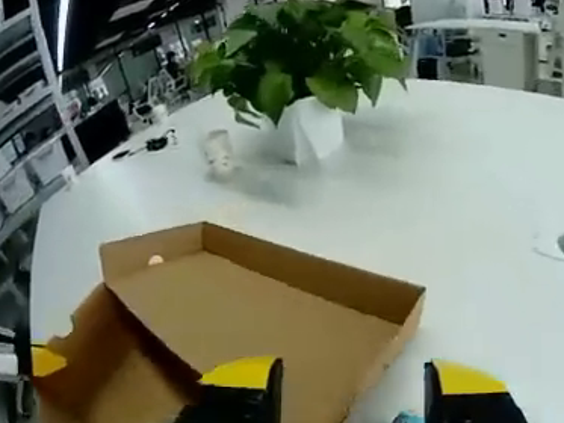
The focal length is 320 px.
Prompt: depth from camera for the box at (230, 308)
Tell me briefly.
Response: 280 mm or so.

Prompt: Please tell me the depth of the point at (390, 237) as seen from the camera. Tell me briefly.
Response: Its depth is about 359 mm.

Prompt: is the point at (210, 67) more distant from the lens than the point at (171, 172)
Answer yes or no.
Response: no

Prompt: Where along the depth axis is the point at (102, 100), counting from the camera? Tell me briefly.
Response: 4971 mm from the camera.

